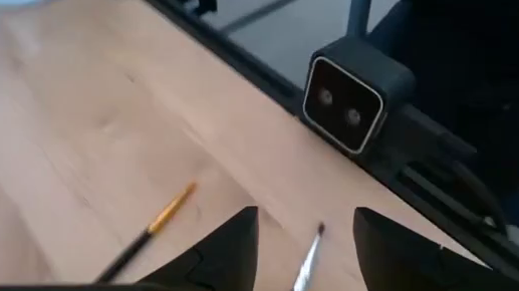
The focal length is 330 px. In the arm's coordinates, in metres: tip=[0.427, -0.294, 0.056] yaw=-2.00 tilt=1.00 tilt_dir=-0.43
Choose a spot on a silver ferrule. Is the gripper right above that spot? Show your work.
Silver ferrule: pixel (299, 278)
Spot straight below the gripper: (300, 278)
Offset right in the image ≈ -0.001 m
Offset up in the image ≈ 0.000 m
Image right, in the arm's axes = (cos(yaw), sin(yaw)) = (cos(-2.00), sin(-2.00)) = (-0.416, -0.909)
Image up, in the arm's axes = (-sin(yaw), cos(yaw)) = (0.909, -0.416)
Move = offset right × image right + offset up × image up = -0.001 × (-0.416, -0.909) + 0.000 × (0.909, -0.416) = (0.000, 0.001) m
New position = tip + move = (0.427, -0.294) + (0.000, 0.001) = (0.427, -0.293) m
Length of the move = √(0.000² + 0.001²) = 0.001 m
Lined up (within 0.02 m)? 0.001 < 0.02, so yes
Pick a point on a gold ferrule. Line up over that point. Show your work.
Gold ferrule: pixel (169, 212)
Spot straight below the gripper: (300, 278)
Offset right in the image ≈ -0.067 m
Offset up in the image ≈ 0.032 m
Image right, in the arm's axes = (cos(yaw), sin(yaw)) = (cos(-2.00), sin(-2.00)) = (-0.416, -0.909)
Image up, in the arm's axes = (-sin(yaw), cos(yaw)) = (0.909, -0.416)
Move = offset right × image right + offset up × image up = -0.067 × (-0.416, -0.909) + 0.032 × (0.909, -0.416) = (0.057, 0.048) m
New position = tip + move = (0.427, -0.294) + (0.057, 0.048) = (0.484, -0.246) m
Length of the move = √(0.057² + 0.048²) = 0.075 m
Already lined up (within 0.02 m)? 0.075 ≥ 0.02, so no
